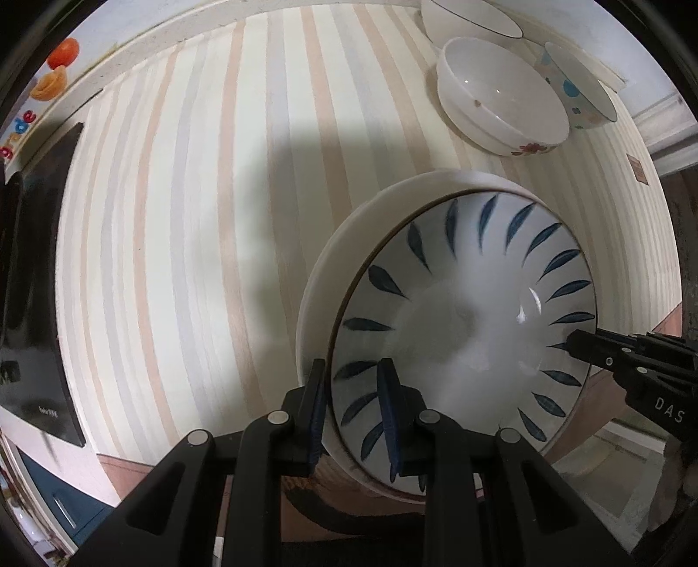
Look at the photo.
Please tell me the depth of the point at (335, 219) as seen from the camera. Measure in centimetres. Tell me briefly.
Roughly 17.2cm from the viewpoint.

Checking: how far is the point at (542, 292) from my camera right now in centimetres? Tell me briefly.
About 14.6cm.

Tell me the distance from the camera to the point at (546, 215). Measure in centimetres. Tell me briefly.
Around 12.3cm.

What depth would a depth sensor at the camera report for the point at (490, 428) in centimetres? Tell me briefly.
14.0cm or so.

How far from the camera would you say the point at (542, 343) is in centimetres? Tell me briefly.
It's 14.9cm away.

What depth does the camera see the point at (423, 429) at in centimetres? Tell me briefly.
I'd estimate 6.9cm.

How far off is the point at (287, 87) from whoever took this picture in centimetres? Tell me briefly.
The point at (287, 87) sits about 16.6cm away.

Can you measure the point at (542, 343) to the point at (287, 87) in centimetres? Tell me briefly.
I get 27.5cm.

